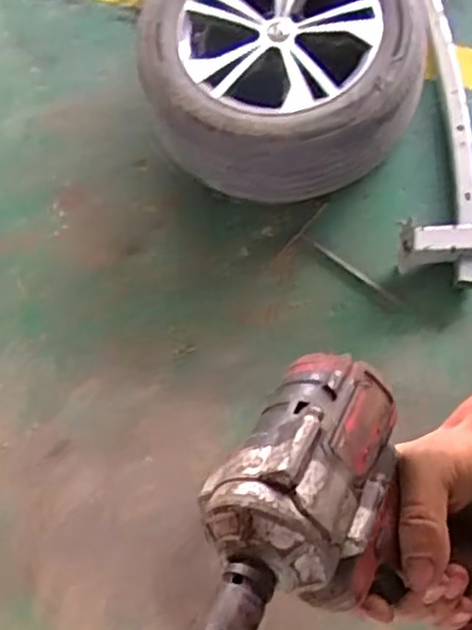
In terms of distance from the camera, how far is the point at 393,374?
1457 millimetres

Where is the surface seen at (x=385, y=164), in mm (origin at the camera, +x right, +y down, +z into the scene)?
(340, -335, 1597)

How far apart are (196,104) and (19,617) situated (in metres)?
1.146

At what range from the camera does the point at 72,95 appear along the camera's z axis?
1729 millimetres

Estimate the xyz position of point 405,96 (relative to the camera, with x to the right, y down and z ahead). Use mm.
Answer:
(360, -456, 1515)

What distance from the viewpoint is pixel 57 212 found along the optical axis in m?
1.633

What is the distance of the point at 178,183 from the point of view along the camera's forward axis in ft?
5.337

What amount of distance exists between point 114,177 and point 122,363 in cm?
44.2

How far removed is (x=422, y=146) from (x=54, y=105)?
868 millimetres

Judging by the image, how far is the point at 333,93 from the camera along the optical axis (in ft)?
4.899

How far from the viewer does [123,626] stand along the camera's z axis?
124.6 centimetres

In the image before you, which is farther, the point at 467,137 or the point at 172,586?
the point at 467,137

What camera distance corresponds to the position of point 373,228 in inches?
60.95

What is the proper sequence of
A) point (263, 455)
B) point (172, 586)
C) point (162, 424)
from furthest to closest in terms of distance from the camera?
point (162, 424), point (172, 586), point (263, 455)

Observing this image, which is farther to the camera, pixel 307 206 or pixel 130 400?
pixel 307 206

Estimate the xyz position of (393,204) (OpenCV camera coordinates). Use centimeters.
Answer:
(35.5, -24.1, 156.7)

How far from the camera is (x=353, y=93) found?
1.482 metres

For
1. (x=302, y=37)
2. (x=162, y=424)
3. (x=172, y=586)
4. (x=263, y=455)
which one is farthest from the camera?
(x=302, y=37)

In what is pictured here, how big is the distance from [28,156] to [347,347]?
86.0 centimetres

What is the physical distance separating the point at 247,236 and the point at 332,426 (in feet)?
4.269

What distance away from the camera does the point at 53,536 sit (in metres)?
1.415

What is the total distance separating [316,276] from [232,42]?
1.771ft

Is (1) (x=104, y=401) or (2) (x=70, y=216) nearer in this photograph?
(1) (x=104, y=401)
